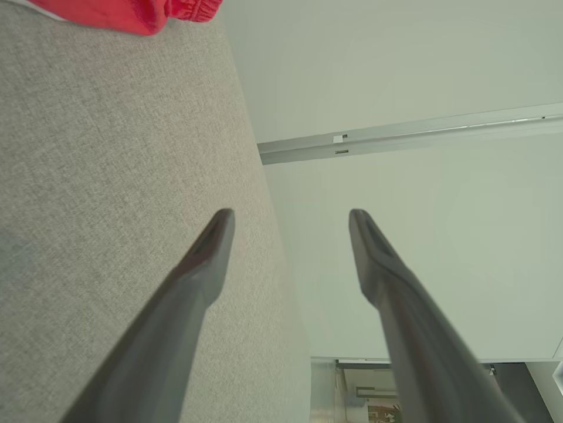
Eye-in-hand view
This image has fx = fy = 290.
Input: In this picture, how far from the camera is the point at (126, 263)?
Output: About 6.6 in.
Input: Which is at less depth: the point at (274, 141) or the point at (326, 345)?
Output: The point at (274, 141).
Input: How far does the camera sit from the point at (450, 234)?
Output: About 29.9 in.
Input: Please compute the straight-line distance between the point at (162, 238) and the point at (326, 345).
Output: About 42.5 in.
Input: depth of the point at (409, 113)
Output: About 24.7 in.
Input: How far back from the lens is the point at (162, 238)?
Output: About 7.8 in.
